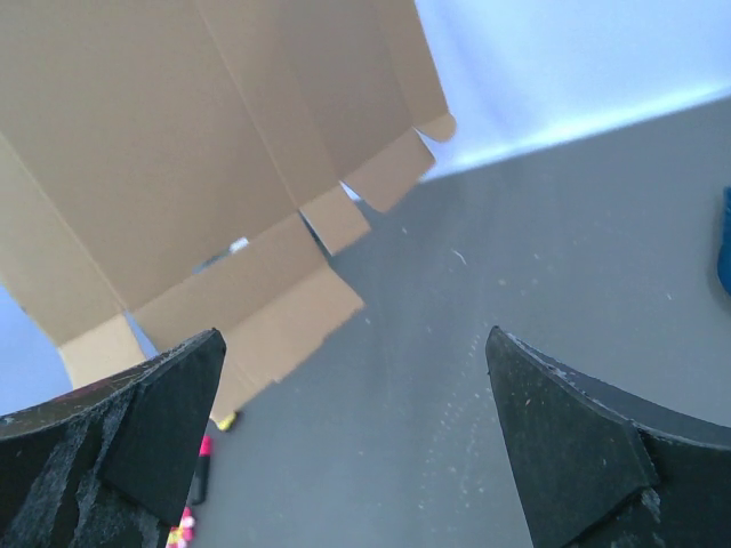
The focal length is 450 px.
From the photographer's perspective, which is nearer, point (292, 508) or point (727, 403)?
point (727, 403)

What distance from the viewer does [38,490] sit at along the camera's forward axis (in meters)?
0.064

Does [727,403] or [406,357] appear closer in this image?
[727,403]

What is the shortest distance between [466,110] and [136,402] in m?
0.768

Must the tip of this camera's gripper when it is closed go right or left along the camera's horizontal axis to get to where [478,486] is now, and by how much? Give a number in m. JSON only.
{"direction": "right", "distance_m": 0.132}

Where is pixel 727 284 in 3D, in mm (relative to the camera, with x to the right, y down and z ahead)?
(388, 7, 474)

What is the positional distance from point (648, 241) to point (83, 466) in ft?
2.127

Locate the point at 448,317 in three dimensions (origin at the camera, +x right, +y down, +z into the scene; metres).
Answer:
(0.122, 0.059, 0.659)

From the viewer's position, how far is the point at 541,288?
0.609 m

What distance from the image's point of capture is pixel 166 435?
4.19 inches

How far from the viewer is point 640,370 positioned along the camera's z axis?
1.607 ft

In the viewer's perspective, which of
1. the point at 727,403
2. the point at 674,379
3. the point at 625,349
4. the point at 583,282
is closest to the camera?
the point at 727,403

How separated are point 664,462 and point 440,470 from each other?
517mm

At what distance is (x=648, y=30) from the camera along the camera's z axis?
0.609 meters

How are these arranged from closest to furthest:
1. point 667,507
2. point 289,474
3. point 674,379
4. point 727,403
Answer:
point 667,507
point 727,403
point 674,379
point 289,474

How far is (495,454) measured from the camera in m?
0.516

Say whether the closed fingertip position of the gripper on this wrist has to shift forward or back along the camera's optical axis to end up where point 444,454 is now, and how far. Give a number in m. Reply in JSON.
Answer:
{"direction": "forward", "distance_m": 0.396}

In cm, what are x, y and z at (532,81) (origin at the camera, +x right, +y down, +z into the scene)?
(26.3, -30.8, 69.6)

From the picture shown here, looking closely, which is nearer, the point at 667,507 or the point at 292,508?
the point at 667,507

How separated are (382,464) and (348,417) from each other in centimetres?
9.0

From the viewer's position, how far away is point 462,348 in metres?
0.618

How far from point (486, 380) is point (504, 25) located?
501 mm

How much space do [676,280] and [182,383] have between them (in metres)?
0.585

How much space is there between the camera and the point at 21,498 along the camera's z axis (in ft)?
0.201

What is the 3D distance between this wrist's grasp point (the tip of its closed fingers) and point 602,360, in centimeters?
46.7

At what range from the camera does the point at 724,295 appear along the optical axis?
0.490m

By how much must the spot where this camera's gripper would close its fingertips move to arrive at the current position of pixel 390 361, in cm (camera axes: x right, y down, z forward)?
(4.0, 10.4, 51.7)
